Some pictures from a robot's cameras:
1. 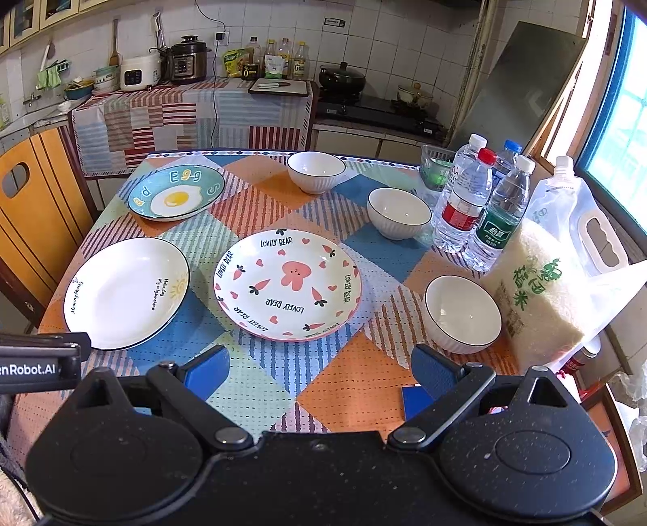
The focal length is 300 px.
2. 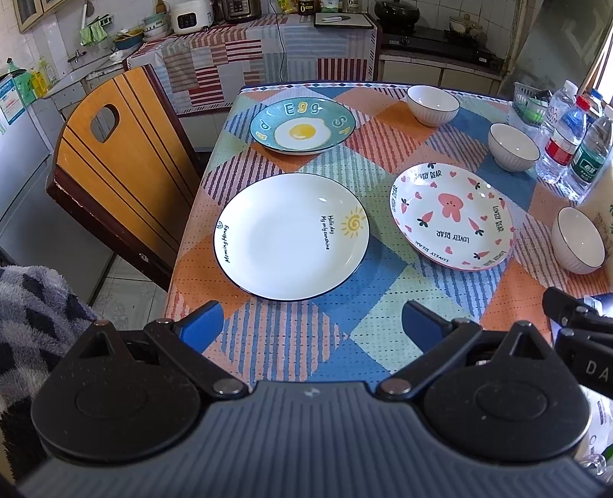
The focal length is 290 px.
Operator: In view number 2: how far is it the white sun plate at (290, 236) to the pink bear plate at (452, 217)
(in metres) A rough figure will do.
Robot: 0.25
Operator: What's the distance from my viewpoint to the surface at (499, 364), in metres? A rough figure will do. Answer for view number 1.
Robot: 0.38
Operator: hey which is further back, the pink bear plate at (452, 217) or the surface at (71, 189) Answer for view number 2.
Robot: pink bear plate at (452, 217)
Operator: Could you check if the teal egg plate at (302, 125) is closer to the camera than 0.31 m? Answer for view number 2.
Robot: No
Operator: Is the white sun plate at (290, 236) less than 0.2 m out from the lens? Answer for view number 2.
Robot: No
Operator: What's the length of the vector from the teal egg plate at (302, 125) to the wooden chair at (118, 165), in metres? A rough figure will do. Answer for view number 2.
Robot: 0.37
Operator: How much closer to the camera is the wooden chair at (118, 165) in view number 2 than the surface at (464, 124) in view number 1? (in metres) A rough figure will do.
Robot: 0.65
